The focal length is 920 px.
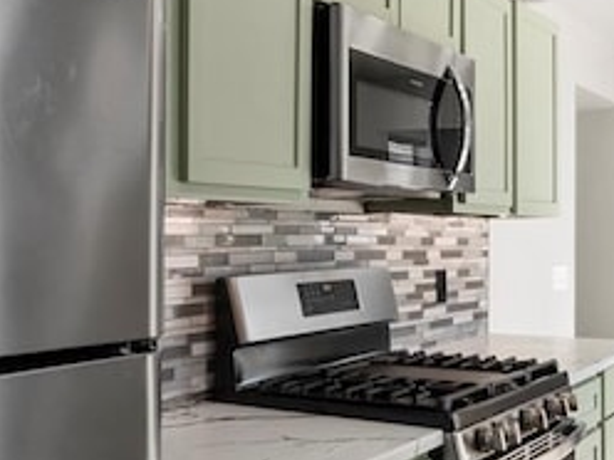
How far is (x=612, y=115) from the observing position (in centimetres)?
556

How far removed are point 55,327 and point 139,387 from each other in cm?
14

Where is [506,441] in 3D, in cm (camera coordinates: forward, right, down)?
(208, 46, 48)

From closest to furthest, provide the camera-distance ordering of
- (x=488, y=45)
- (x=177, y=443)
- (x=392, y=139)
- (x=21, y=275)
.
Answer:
(x=21, y=275)
(x=177, y=443)
(x=392, y=139)
(x=488, y=45)

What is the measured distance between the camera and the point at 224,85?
183 centimetres

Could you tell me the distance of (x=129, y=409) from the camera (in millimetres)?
982

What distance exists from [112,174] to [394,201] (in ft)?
6.20

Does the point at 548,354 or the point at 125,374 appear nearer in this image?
the point at 125,374

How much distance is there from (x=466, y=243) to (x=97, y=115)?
2.72 metres

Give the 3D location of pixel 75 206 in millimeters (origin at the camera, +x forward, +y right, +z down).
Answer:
(907, -219, -23)

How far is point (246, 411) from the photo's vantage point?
2.16 metres

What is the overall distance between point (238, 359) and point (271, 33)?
815 mm

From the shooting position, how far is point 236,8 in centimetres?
185

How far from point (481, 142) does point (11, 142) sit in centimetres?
219

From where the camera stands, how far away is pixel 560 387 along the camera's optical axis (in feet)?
8.23

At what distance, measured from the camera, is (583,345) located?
3.35m

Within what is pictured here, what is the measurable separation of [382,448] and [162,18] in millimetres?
1044

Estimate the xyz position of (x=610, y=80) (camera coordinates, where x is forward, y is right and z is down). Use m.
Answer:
(5.25, 1.78, -0.88)

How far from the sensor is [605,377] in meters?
3.00

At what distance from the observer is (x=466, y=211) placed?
9.32 feet

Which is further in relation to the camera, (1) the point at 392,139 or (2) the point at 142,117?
(1) the point at 392,139

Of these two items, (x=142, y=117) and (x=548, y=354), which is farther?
(x=548, y=354)

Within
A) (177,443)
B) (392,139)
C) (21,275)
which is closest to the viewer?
(21,275)
